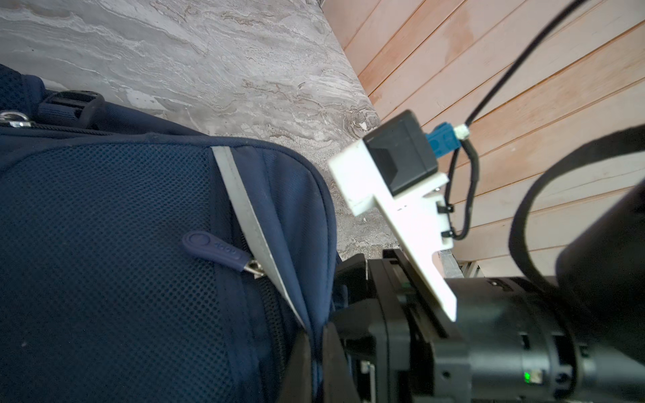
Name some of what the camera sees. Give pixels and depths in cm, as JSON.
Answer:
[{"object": "table", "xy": [209, 52], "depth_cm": 30.5}]

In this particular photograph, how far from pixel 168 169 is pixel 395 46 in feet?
1.80

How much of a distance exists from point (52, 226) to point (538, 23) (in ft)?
1.96

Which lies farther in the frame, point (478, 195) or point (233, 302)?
point (478, 195)

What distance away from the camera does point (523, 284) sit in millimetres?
122

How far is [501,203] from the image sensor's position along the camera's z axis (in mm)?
472

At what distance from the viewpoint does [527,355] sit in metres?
0.10

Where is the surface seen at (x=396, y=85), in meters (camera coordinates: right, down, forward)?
(0.186, -0.263, 0.524)

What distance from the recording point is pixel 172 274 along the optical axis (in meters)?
0.10

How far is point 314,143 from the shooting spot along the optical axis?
0.36 meters

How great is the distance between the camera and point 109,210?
0.10 metres

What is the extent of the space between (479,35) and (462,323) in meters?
0.50

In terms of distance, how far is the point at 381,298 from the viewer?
0.364 ft

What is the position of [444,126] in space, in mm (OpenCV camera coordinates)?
(59, -34, 103)

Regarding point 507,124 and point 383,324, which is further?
point 507,124

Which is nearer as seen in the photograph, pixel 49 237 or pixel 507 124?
pixel 49 237

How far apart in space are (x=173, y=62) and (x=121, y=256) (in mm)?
272

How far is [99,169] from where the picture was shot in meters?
0.11
